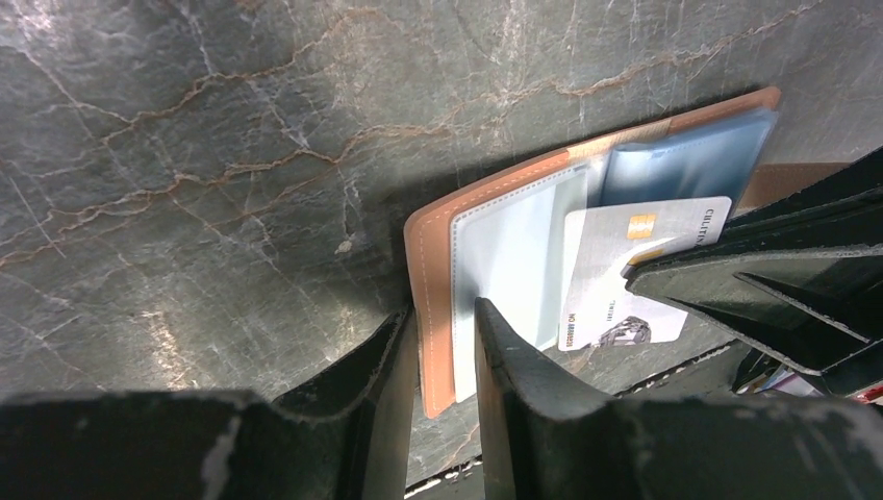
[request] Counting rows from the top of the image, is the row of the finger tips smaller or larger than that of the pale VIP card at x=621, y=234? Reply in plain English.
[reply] The row number is larger for the finger tips.
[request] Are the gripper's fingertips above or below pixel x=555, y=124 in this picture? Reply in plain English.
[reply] In the picture, the gripper's fingertips are below pixel x=555, y=124.
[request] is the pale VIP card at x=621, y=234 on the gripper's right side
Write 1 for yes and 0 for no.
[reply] 1
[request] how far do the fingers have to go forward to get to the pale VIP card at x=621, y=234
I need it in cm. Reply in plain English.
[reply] Ignoring sideways offset, the pale VIP card at x=621, y=234 is ahead of the fingertips along the approach axis by 2.6cm.
